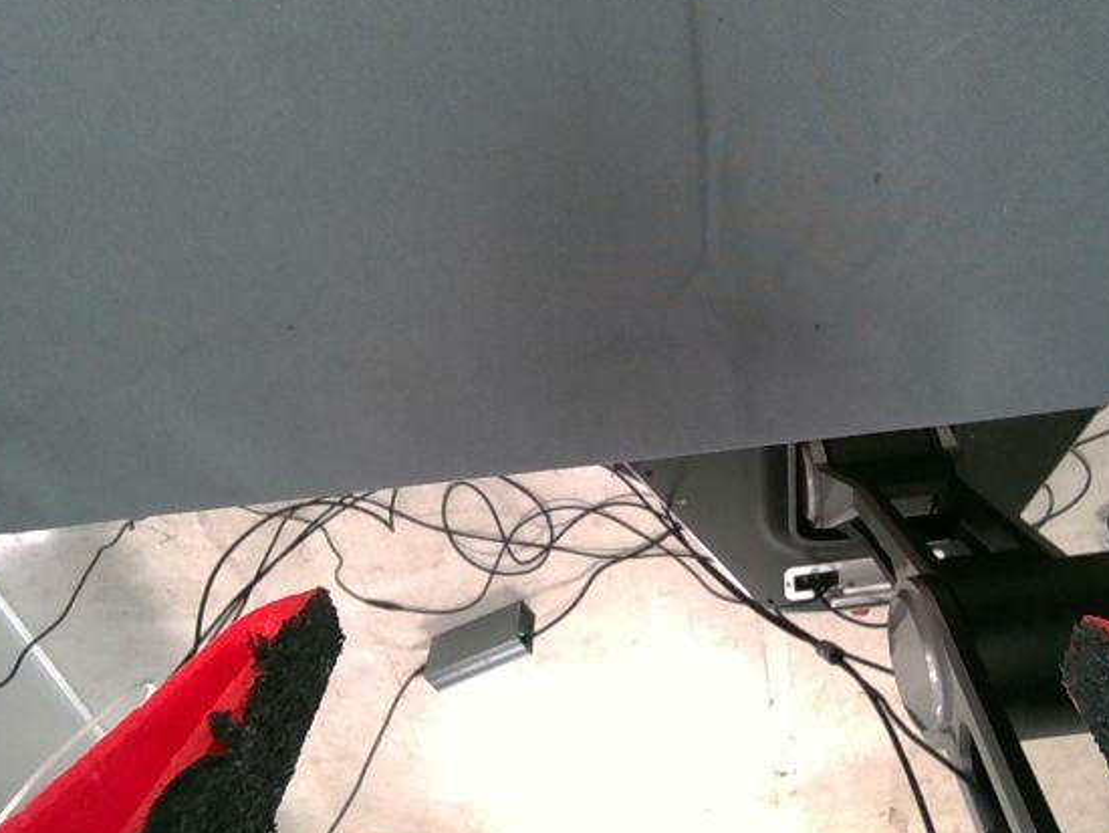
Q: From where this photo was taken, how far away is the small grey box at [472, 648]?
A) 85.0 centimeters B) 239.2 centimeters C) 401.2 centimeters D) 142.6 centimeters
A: D) 142.6 centimeters
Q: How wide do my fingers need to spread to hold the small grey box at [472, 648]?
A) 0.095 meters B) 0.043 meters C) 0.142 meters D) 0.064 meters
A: A) 0.095 meters
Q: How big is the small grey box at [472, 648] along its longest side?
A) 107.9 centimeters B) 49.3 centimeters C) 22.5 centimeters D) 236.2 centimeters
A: C) 22.5 centimeters
